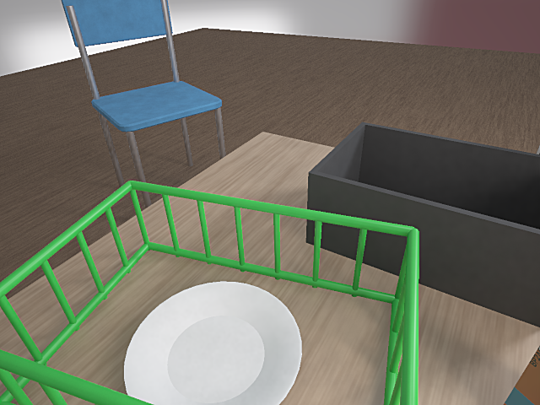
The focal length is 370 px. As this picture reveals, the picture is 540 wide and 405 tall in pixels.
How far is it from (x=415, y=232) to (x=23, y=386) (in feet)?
1.397

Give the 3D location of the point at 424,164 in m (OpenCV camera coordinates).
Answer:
(0.250, -0.061, 0.595)

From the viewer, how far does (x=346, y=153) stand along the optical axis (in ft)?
1.875

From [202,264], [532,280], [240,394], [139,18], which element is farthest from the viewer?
[139,18]

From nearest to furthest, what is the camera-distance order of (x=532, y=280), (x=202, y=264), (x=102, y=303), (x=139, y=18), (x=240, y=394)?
(x=240, y=394) → (x=532, y=280) → (x=102, y=303) → (x=202, y=264) → (x=139, y=18)

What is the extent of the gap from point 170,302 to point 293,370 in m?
0.168

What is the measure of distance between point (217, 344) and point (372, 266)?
233 mm

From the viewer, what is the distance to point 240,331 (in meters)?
0.421

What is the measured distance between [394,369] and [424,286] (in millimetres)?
148

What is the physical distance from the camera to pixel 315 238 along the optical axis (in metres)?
0.432

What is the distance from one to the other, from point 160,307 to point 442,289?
1.137 ft

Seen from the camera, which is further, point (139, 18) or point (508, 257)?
point (139, 18)

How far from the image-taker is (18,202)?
178.7 centimetres

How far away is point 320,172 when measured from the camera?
19.11 inches

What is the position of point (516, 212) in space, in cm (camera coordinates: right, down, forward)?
(37.1, 1.5, 55.5)

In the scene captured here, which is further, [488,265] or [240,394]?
[488,265]

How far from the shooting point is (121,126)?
135.1 centimetres

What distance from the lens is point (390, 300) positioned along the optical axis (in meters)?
0.445

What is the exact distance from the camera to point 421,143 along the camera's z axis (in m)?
0.581

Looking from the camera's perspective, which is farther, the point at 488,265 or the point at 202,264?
the point at 202,264

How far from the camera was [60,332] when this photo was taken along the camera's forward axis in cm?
41.6

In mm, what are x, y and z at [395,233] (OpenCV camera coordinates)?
(133, 33, 391)

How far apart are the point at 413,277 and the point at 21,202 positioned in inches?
77.45
